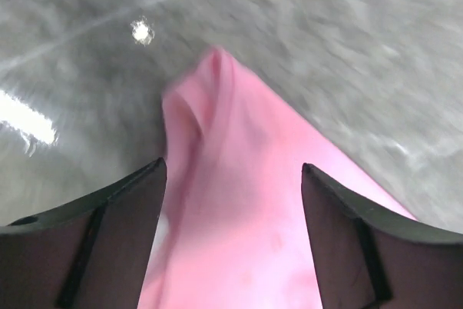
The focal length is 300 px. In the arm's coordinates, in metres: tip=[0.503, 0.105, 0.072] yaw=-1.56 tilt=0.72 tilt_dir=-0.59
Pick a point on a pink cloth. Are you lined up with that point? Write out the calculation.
Pink cloth: pixel (234, 257)
Where the gripper would land if it went straight down: (205, 143)
Error right in the image ≈ 0.022 m
Error up in the image ≈ -0.097 m
Image right, in the arm's axes = (cos(yaw), sin(yaw)) = (cos(-1.56), sin(-1.56)) = (0.011, -1.000)
Image up, in the arm's axes = (-sin(yaw), cos(yaw)) = (1.000, 0.011)
Move = error right · image right + error up · image up = 0.022 · (0.011, -1.000) + (-0.097) · (1.000, 0.011) = (-0.097, -0.023) m
Target = tip + move = (0.503, 0.105) + (-0.097, -0.023) = (0.406, 0.082) m
Distance to move = √((-0.097)² + (-0.023)²) = 0.100 m
Lined up (within 0.02 m)? 0.100 ≥ 0.02, so no
